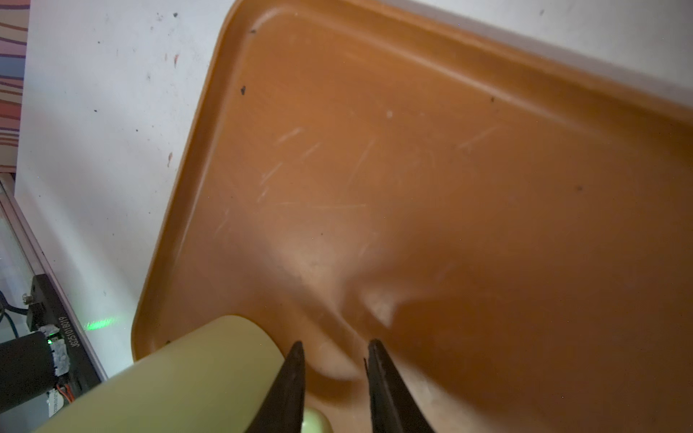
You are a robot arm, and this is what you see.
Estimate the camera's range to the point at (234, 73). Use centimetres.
roughly 14.2 centimetres
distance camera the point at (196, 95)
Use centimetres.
roughly 16.2 centimetres
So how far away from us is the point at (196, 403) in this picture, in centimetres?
roughly 9.4 centimetres
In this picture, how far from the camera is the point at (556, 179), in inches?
roughly 3.1 inches
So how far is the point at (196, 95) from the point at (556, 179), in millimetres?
roughly 195 millimetres
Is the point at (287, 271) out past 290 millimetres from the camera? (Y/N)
N
